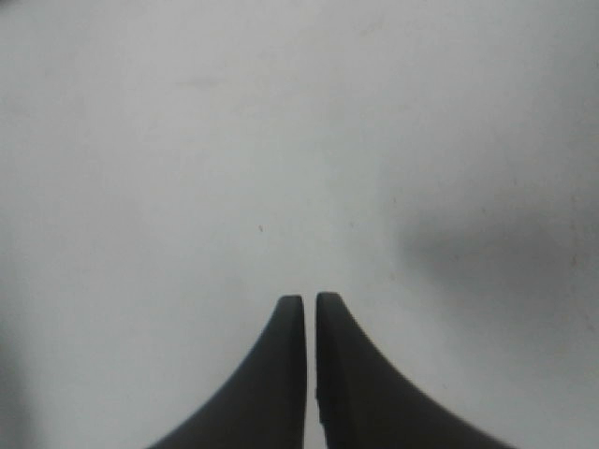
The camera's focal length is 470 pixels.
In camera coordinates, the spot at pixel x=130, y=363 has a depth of 23 centimeters.
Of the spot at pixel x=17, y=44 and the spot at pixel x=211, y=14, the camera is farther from the spot at pixel x=17, y=44.
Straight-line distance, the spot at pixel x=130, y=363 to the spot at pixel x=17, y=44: 18 centimeters.
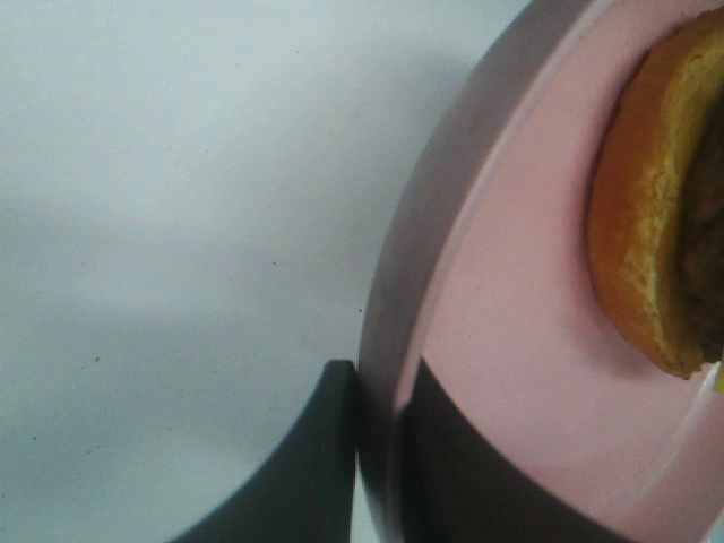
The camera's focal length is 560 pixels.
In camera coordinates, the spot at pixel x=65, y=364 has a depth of 20 centimeters.
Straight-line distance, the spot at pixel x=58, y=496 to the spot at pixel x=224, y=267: 10 centimeters.
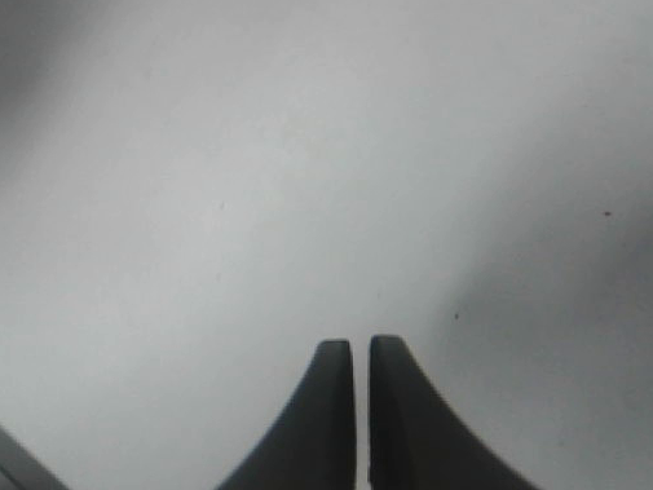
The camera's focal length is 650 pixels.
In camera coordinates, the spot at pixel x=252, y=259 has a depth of 21 centimeters.
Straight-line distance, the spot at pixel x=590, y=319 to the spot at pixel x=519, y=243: 3 centimeters.
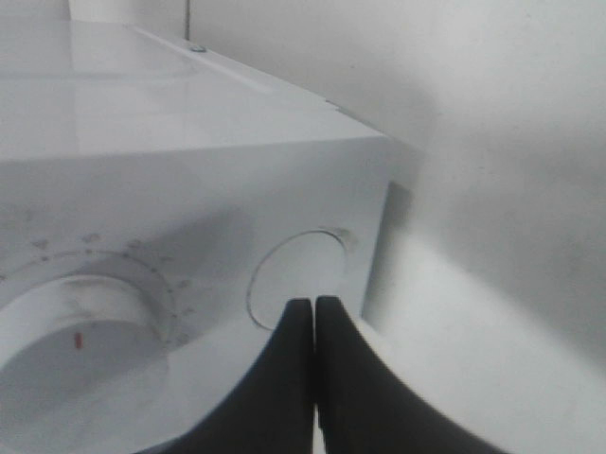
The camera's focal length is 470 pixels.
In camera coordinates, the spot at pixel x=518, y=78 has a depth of 13 centimeters.
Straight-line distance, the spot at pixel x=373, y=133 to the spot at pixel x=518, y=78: 4 centimeters.
